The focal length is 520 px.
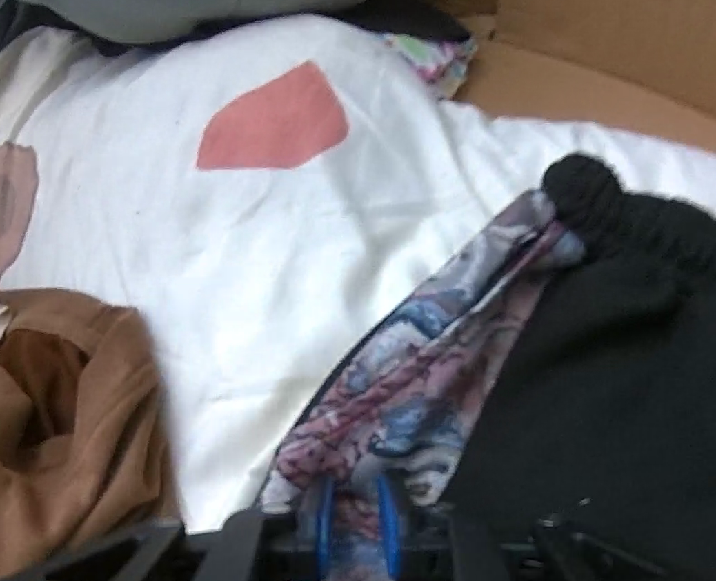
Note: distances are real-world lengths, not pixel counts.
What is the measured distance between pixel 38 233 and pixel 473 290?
196 millimetres

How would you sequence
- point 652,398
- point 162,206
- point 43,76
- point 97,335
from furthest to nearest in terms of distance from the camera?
point 43,76 > point 162,206 > point 97,335 > point 652,398

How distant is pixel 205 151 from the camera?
20.9cm

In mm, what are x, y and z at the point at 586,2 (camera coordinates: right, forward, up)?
(174, 327, 232)

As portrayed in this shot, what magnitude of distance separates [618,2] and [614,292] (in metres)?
0.295

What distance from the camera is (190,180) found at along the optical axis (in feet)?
0.674

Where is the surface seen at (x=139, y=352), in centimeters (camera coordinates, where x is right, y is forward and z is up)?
(-7.5, 16.5, -1.9)

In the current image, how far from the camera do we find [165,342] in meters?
0.177

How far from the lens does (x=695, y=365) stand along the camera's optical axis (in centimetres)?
14.5

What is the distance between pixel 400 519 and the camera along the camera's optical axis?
0.325 ft

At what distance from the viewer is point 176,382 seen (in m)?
0.170

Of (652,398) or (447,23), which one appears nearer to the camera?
(652,398)

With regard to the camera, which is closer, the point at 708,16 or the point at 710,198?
the point at 710,198

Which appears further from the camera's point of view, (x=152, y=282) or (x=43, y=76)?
(x=43, y=76)

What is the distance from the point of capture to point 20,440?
146mm

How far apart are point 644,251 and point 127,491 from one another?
193mm

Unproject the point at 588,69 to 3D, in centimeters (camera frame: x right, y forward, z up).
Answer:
(18.6, 36.5, 18.8)

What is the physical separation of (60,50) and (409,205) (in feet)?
0.820

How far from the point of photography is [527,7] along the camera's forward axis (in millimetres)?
360

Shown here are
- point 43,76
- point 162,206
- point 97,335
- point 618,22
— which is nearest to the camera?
point 97,335

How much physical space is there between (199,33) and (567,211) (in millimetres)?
209

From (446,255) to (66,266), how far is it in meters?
0.162

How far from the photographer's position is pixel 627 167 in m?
0.237
